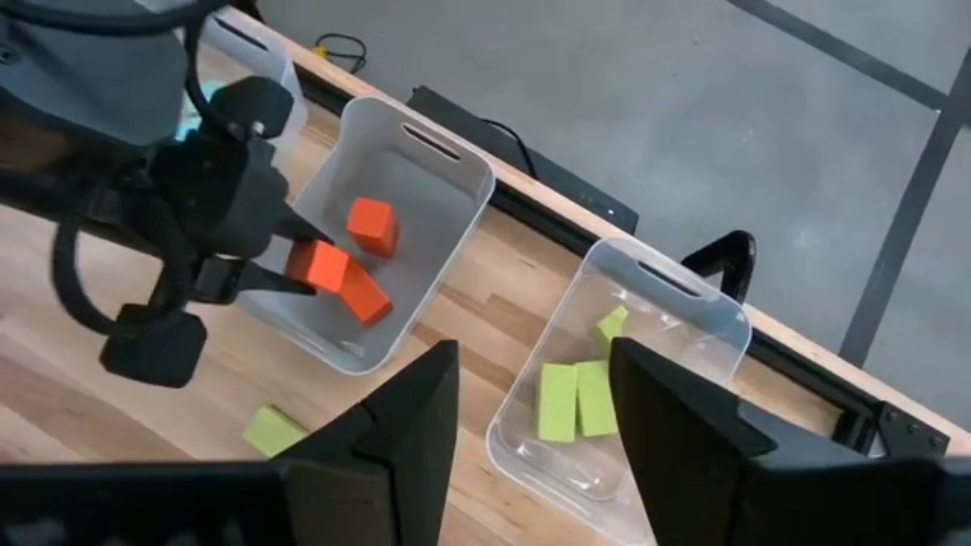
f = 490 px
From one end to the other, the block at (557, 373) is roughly 60 mm.
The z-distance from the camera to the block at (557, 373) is 408 mm.
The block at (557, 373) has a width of 31 mm.
